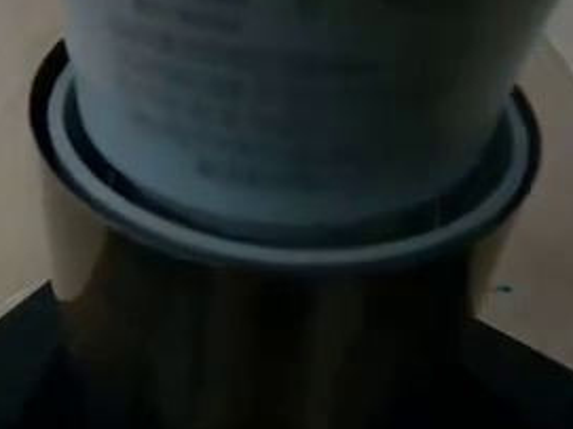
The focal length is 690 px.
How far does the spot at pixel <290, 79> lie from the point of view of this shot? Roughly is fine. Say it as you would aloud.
Five centimetres

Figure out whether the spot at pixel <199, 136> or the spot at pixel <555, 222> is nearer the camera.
The spot at pixel <199, 136>

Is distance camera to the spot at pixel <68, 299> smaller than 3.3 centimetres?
No

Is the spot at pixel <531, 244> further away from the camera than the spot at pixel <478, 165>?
Yes

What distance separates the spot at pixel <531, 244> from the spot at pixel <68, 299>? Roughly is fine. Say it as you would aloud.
Twelve centimetres

